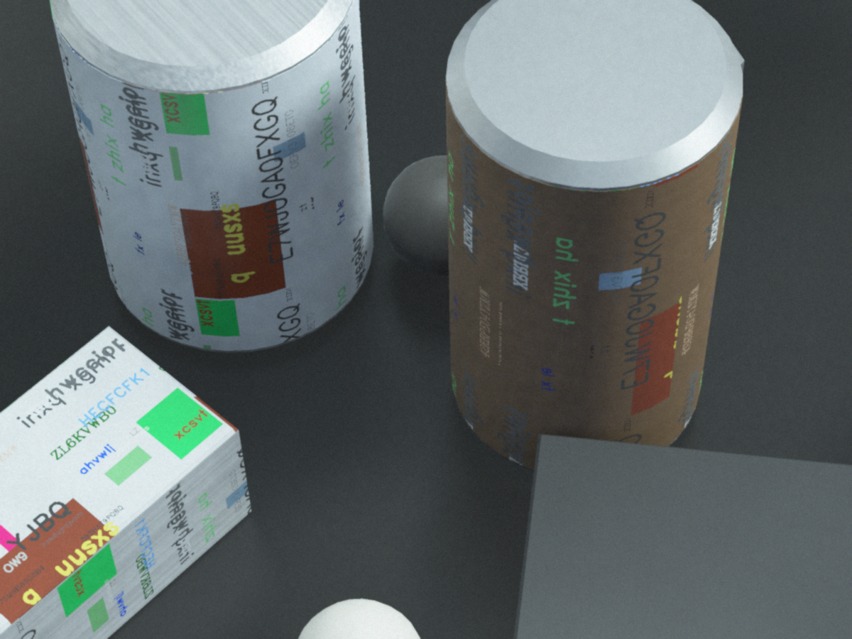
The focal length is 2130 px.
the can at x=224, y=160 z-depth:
51.1 cm
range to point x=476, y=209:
48.1 cm
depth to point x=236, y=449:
52.1 cm
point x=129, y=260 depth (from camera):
55.6 cm
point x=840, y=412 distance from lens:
56.2 cm
